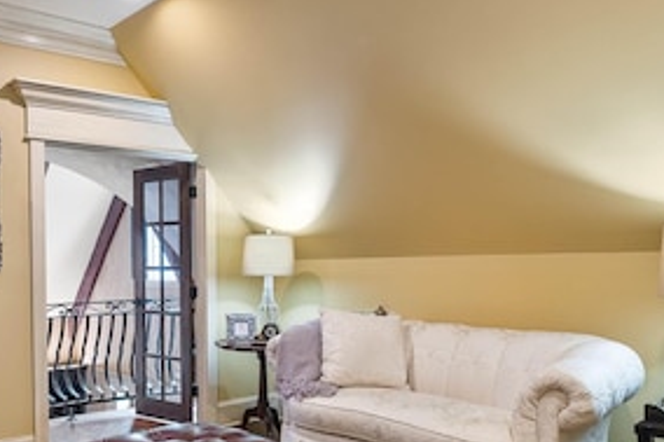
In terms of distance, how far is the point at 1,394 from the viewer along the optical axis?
3.68 m

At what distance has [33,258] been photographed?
12.7ft

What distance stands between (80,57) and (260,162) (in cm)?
147

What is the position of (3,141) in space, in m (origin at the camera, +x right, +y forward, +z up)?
(-2.09, 3.81, 0.52)

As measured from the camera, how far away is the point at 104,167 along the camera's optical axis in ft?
19.6

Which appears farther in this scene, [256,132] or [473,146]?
[256,132]

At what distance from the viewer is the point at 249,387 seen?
17.5ft

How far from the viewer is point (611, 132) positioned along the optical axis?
3357mm

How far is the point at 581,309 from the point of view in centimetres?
392

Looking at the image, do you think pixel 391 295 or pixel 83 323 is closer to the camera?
pixel 391 295

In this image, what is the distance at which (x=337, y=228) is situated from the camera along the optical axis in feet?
15.9

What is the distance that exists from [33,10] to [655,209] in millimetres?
3660

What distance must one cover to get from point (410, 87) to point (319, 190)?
1190 millimetres

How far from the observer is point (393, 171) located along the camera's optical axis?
419 centimetres

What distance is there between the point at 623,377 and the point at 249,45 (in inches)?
103

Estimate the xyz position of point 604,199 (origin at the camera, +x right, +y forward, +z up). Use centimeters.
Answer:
(130, 364, 9)

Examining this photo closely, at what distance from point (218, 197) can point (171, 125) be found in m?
0.71

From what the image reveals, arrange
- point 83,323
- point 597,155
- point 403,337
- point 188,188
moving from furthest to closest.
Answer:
1. point 83,323
2. point 188,188
3. point 403,337
4. point 597,155

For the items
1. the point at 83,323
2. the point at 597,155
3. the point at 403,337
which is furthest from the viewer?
the point at 83,323

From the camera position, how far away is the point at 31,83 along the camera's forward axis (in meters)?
3.86

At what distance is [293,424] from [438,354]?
3.17 feet

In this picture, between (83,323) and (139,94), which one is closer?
(139,94)

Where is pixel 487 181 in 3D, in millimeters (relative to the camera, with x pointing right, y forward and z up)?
(810, 3899, 207)
